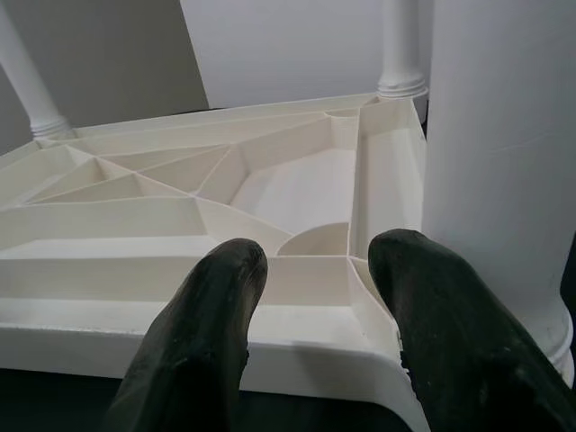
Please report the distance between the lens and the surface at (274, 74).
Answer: 52.0 centimeters.
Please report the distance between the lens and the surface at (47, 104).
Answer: 44.8 centimeters.
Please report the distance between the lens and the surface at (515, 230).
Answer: 8.6 centimeters.
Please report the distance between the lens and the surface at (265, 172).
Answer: 30.9 centimeters.
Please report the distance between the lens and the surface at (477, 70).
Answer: 7.6 centimeters.
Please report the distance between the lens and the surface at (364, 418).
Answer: 11.9 centimeters.
